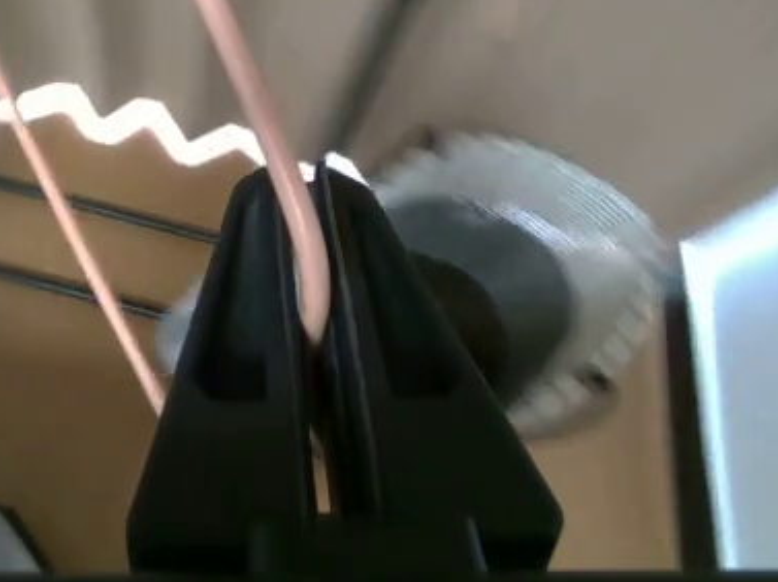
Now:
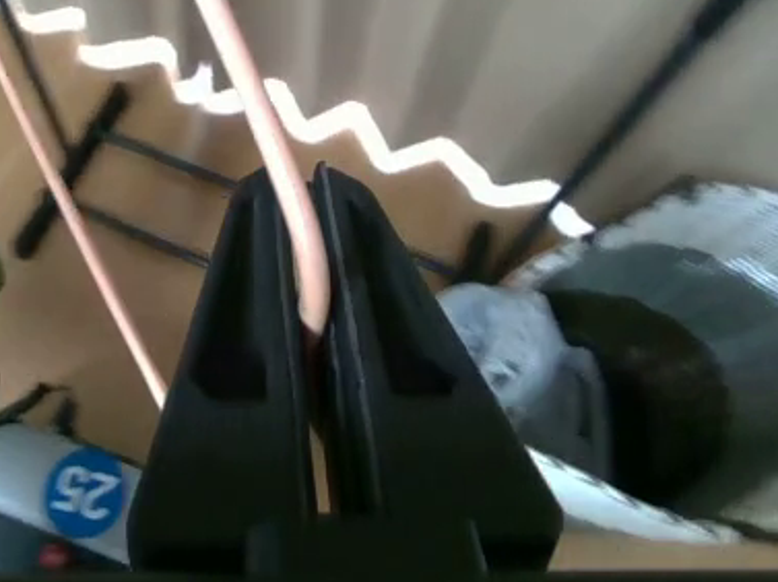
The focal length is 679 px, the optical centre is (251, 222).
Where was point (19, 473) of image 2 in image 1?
out of view
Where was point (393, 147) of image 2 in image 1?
[189, 140]
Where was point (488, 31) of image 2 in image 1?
[258, 18]
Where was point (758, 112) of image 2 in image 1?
[496, 76]
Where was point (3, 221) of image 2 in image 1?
out of view
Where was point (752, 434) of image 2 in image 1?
[524, 360]
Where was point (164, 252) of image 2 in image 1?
out of view
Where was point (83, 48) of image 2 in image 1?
out of view
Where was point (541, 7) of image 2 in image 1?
out of view
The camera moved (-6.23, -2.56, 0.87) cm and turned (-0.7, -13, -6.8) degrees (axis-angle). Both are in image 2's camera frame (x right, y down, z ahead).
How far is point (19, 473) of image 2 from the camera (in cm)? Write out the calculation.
Same point in image 1: out of view, so can't triangulate
Depth ≈ 81.8 cm
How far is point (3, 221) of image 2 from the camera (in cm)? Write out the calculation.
Same point in image 1: out of view, so can't triangulate
Depth ≈ 117.4 cm
